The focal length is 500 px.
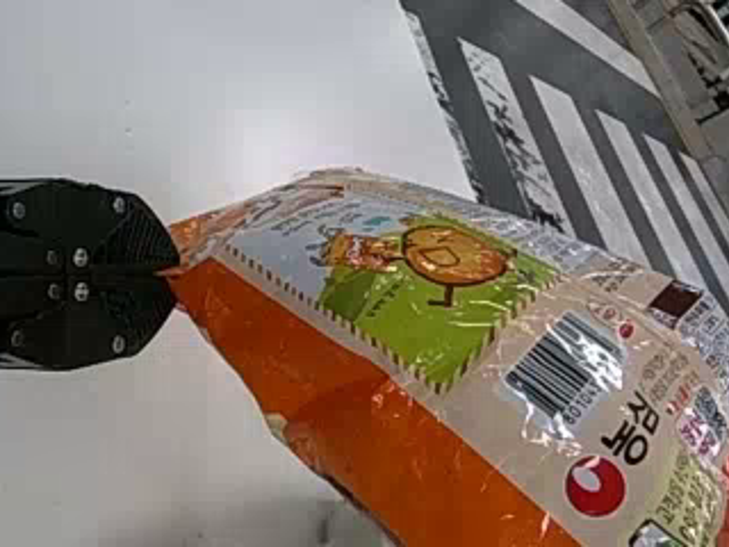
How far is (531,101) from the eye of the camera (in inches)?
121.24

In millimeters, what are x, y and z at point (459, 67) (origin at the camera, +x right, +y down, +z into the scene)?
(488, -1076, 2603)

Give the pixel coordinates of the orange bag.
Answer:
(356,411)

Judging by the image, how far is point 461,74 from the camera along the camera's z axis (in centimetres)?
258.1

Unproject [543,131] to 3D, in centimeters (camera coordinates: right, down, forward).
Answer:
(105.1, -84.4, 298.5)

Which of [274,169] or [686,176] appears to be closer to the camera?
[274,169]

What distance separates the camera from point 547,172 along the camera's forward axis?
2.774 meters

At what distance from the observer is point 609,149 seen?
3648 millimetres

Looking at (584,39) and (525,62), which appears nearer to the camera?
(525,62)

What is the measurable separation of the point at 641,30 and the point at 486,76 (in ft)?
14.656

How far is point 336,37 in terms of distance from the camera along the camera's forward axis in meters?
0.532

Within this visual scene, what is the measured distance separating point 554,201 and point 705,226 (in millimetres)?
2690

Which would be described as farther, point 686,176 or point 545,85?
point 686,176

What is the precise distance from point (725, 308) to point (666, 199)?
3.050 ft

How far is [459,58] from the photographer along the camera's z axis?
8.687 ft

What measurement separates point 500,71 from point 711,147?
405.3cm

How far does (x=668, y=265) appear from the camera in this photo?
3.415 metres

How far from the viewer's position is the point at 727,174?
6.060 metres
